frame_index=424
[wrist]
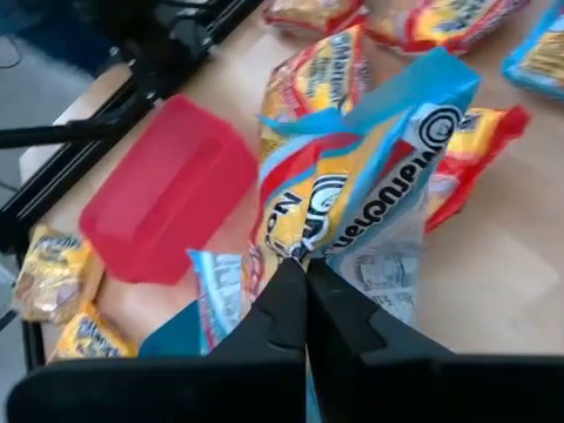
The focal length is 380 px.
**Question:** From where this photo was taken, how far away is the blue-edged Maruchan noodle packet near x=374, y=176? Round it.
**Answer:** roughly 10 centimeters

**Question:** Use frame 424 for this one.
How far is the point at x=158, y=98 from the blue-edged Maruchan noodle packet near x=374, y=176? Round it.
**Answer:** roughly 50 centimeters

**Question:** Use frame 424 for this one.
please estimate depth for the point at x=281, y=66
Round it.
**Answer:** roughly 41 centimeters

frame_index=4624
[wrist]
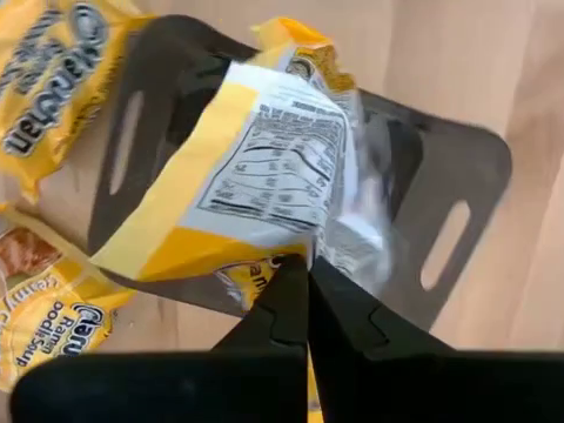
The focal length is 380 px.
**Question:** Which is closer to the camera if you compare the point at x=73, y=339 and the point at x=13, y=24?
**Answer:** the point at x=13, y=24

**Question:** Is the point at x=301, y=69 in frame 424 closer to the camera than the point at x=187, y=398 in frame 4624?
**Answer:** no

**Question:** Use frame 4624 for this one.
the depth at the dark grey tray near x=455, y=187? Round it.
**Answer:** roughly 28 centimeters

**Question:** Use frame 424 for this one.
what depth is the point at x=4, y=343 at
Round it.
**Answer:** roughly 190 centimeters

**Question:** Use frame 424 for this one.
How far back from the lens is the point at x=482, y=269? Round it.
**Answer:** roughly 28 centimeters

